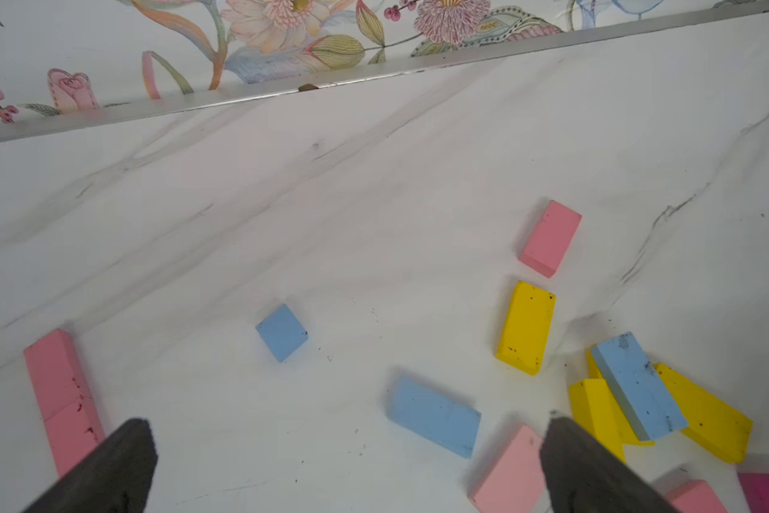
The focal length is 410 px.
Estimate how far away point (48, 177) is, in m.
0.419
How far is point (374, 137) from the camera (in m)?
0.427
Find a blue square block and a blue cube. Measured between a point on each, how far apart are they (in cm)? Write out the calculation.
Blue square block: at (425, 412), depth ~ 28.6 cm
Blue cube: at (648, 404), depth ~ 26.8 cm
Offset across the image ~ 14.4 cm
Depth offset = 28.6 - 26.8 = 1.8 cm
Total distance = sqrt(offset across the image**2 + depth offset**2) = sqrt(14.4**2 + 1.8**2) = 14.5 cm
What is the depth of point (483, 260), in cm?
35.6
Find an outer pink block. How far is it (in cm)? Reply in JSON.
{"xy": [506, 495], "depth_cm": 26.1}
